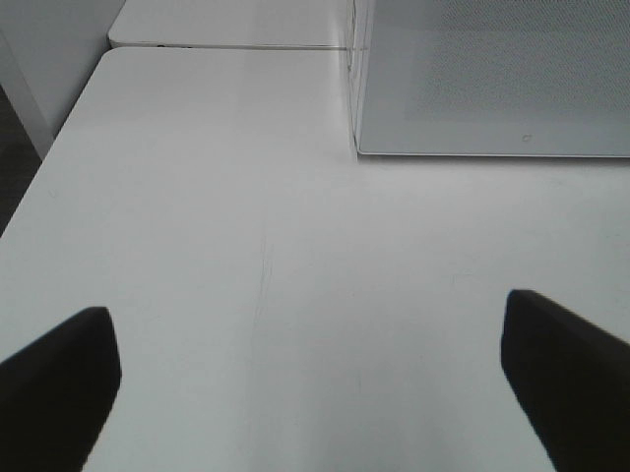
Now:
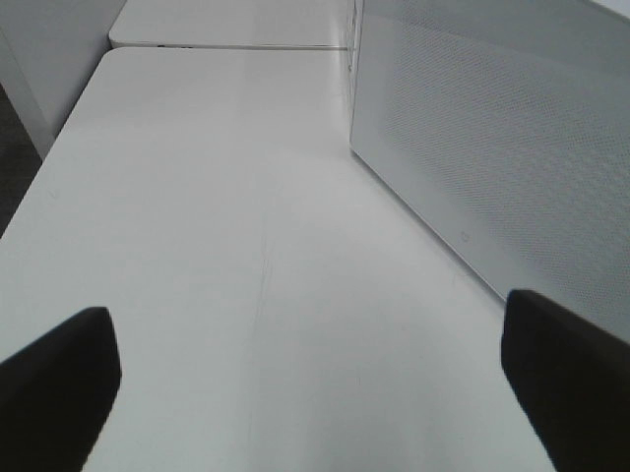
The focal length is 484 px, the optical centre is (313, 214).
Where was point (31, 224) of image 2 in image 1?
[30, 225]
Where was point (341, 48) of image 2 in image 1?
[340, 48]
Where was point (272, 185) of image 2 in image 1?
[272, 185]
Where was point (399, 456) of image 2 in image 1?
[399, 458]
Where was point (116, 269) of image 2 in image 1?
[116, 270]
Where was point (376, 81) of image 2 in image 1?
[376, 81]
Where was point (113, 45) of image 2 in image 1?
[113, 45]
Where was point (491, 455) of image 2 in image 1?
[492, 457]
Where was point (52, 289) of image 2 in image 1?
[52, 290]
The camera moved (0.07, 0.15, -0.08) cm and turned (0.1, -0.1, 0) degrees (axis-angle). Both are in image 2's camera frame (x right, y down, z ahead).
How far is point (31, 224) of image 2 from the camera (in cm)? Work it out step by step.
Match in image 1: (30, 225)
Lens distortion: small
With the camera's turn undone = (30, 225) rotated by (-0.1, 0.1, 0) degrees = (31, 226)
Disparity in y = 226 − 224 = 2 px, too small to triangulate
Depth by eye ≈ 49.1 cm
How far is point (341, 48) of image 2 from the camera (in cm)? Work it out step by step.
Match in image 1: (340, 48)
Lens distortion: small
With the camera's turn undone = (340, 48) rotated by (-0.1, 0.1, 0) degrees = (341, 49)
Disparity in y = 49 − 48 = 1 px, too small to triangulate
Depth by eye ≈ 72.4 cm
